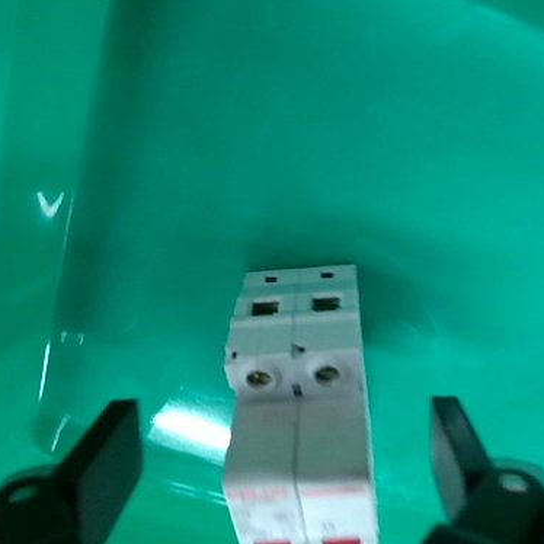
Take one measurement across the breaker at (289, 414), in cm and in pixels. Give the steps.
True size ≈ 3.4 cm
Endpoints: (232, 419), (369, 409)
Size in pixels = √((369 − 232)² + (419 − 409)²) = 137 px
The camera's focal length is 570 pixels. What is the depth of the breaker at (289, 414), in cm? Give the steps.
Distance from the camera = focal length × true size ÷ size in pixels = 570 × 3.4 ÷ 137 = 14.1 cm
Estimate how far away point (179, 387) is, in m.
0.206
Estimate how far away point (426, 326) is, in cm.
18.9
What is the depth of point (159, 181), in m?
0.167
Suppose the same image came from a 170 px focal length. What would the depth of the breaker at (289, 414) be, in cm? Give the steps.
Distance from the camera = focal length × true size ÷ size in pixels = 170 × 3.4 ÷ 137 = 4.2 cm
